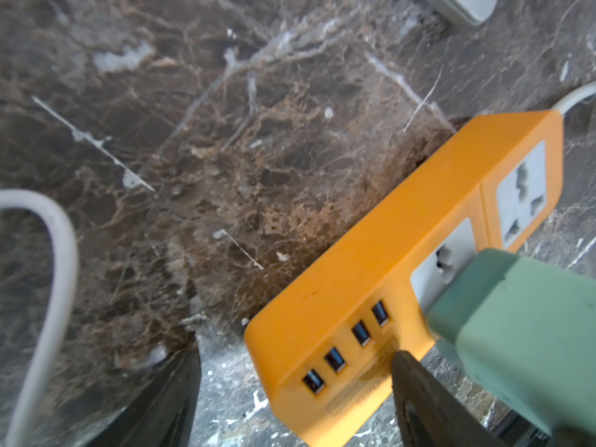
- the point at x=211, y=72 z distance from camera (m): 0.080
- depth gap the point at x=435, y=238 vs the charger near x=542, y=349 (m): 0.023
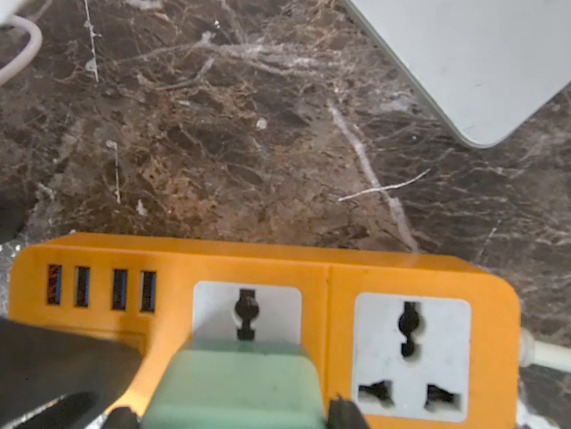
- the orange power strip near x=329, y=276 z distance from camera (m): 0.142
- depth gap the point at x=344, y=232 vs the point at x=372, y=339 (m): 0.030
